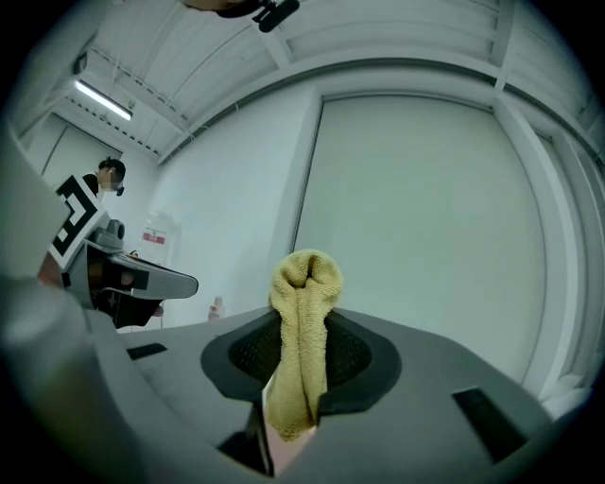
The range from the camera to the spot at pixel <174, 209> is 1213 millimetres.
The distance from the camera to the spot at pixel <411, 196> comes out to 567 millimetres.
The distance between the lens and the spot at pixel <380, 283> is 544 millimetres.
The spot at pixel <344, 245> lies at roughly 637 millimetres from the camera.
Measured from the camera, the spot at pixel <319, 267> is 96 millimetres away.
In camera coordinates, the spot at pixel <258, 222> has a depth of 649 millimetres.
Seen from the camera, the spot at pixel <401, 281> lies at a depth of 514 millimetres.
